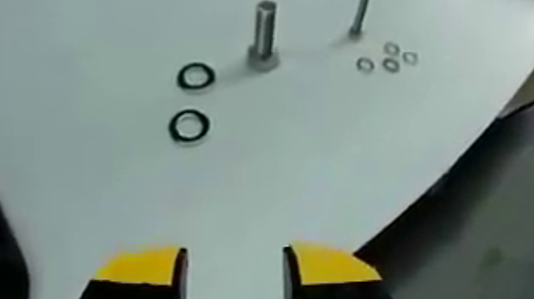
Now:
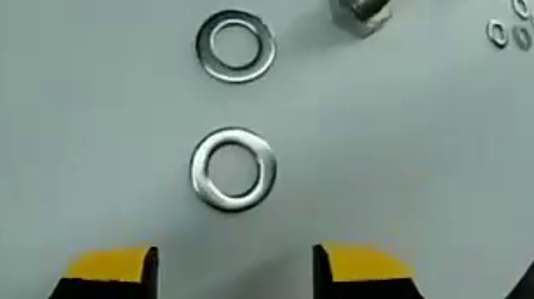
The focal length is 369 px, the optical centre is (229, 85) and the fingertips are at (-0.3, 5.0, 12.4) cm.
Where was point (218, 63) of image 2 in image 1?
[186, 87]
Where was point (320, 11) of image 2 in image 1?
[242, 58]
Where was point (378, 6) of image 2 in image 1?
[268, 52]
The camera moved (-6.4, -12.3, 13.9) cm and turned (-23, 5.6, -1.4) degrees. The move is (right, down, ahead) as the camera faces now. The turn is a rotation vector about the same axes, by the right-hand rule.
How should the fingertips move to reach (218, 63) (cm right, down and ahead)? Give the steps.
In image 1: (186, 87)
Lens distortion: small
With the camera's turn undone = (186, 87) rotated by (23, -5.6, 1.4) degrees = (145, -72)
Parallax in y = -72 - 63 = -135 px
Pixels from centre = -72 - 85 = -157 px
Depth = (focal length · move down - pixels from centre · move ahead) / parallax = (369 · (-12.3) - (-157) · 13.9) / (-135) = (-4538.7 - (-2182.3)) / (-135) = -2356.4 / (-135) = 17.5 cm
Right of the camera = (x - centre x) · depth / focal length = (218 - 229) · 17.5 / 369 = -0.5 cm
Down from the camera = (y - centre y) · depth / focal length = (63 - 85) · 17.5 / 369 = -1.0 cm
Offset = (right, down, depth) - fingertips = (-0.5, -1.0, 17.5) - (-0.3, 5.0, 12.4) = (-0.2, -6.0, 5.1) cm
Between the fingers? no
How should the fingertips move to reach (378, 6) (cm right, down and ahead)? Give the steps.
In image 1: (268, 52)
Lens distortion: too large to triangulate
Depth by eye ≈ 15.8 cm
Right of the camera ≈ 6.9 cm
Down from the camera ≈ -3.7 cm
Offset = (right, down, depth) - fingertips = (6.9, -3.7, 15.8) - (-0.3, 5.0, 12.4) = (7.2, -8.7, 3.4) cm
Between the fingers? no
